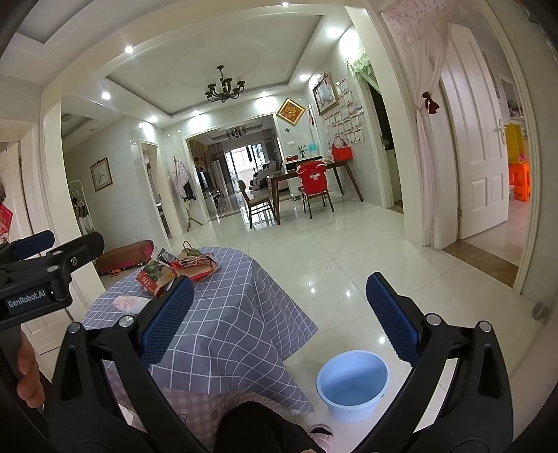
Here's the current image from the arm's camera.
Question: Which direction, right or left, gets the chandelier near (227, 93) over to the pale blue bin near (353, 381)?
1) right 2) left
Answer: 1

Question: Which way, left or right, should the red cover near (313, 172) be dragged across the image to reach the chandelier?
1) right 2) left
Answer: 2

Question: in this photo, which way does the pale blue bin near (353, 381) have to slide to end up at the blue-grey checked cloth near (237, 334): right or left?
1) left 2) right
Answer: 1

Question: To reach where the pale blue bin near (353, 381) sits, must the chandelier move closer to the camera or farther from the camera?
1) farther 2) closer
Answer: 2

